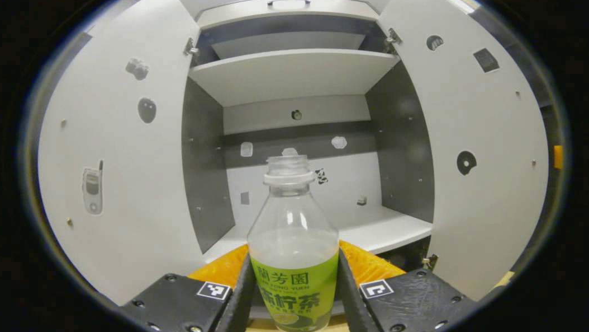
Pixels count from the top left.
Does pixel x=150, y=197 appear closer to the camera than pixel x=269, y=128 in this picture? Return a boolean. true
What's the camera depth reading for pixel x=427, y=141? approximately 0.282 meters
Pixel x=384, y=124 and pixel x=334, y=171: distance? approximately 0.220 meters
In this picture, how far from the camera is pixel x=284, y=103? approximately 0.526 meters
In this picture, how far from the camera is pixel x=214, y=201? approximately 0.399 meters
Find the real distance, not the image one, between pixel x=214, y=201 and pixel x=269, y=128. approximately 0.287 meters
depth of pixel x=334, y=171 approximately 0.531 meters
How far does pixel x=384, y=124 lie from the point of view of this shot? approximately 0.458 meters
